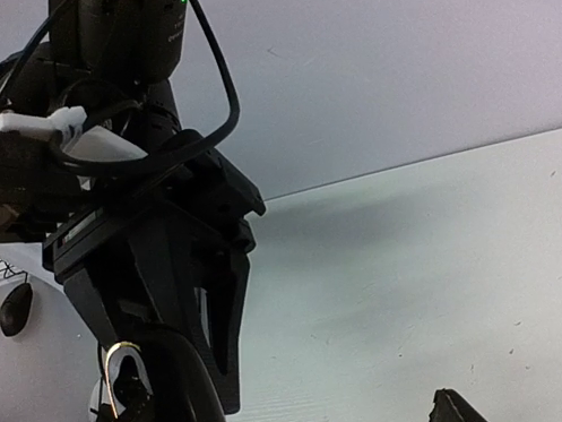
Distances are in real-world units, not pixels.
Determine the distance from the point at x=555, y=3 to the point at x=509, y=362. about 46.6 centimetres
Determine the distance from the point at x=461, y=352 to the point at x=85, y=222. about 37.7 centimetres
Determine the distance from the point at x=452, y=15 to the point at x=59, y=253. about 47.4 centimetres
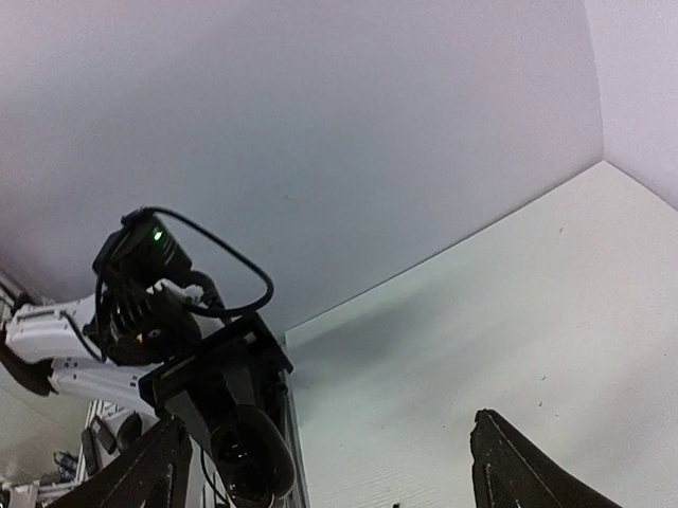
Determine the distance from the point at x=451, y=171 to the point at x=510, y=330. about 25.1 centimetres
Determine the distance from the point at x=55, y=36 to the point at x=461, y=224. about 67.2 centimetres
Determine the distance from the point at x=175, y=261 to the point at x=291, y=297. about 36.4 centimetres
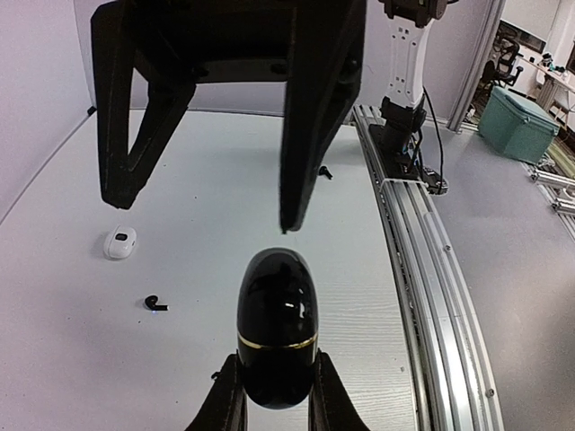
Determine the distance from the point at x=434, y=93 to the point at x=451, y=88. about 5.5 centimetres
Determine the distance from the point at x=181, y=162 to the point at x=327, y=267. about 34.4 centimetres
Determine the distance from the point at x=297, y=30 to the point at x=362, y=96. about 75.9 centimetres
